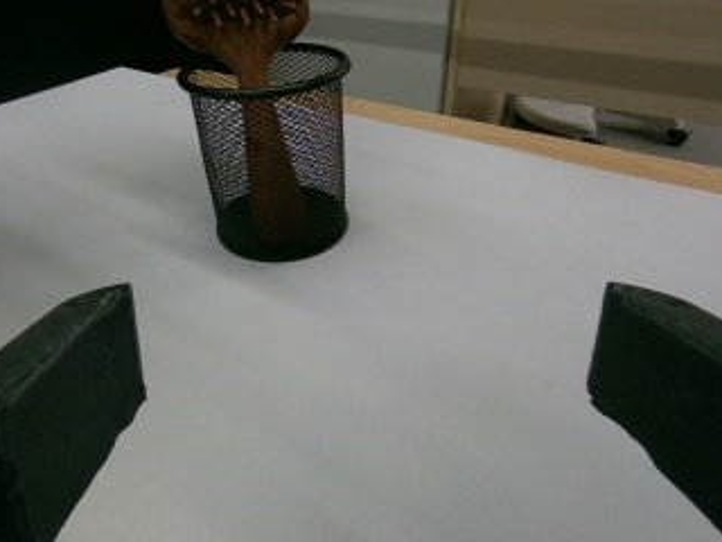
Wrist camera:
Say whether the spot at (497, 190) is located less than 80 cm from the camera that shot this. Yes.
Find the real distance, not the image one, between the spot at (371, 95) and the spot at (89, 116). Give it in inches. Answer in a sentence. Measured point to point, the spot at (371, 95) and the spot at (89, 116) are 48.8 in apart.
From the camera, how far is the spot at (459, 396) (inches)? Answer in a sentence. In camera coordinates, the spot at (459, 396) has a depth of 8.2 in.
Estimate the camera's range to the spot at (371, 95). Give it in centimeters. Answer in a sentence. From the lens, the spot at (371, 95) is about 160.2 cm away.
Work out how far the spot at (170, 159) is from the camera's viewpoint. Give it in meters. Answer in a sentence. The spot at (170, 159) sits 0.391 m from the camera.
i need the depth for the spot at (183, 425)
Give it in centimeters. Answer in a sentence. In camera coordinates, the spot at (183, 425) has a depth of 19.3 cm.
